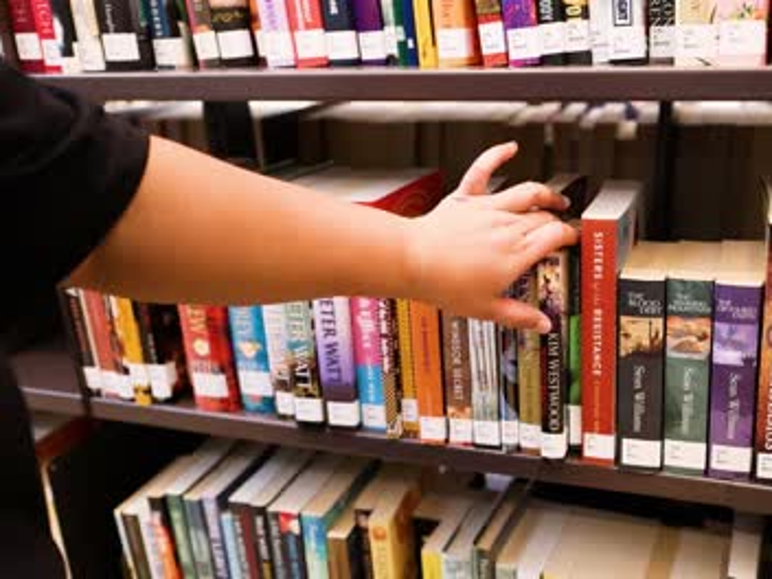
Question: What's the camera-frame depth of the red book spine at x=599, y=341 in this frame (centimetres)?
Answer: 116

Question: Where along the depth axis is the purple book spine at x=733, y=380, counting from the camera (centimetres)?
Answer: 114

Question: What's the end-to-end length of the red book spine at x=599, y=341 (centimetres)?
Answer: 22

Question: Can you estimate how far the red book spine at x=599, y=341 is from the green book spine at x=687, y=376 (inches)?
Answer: 3

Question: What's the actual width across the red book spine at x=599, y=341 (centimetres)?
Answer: 3

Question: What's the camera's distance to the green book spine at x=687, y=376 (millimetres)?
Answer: 1152

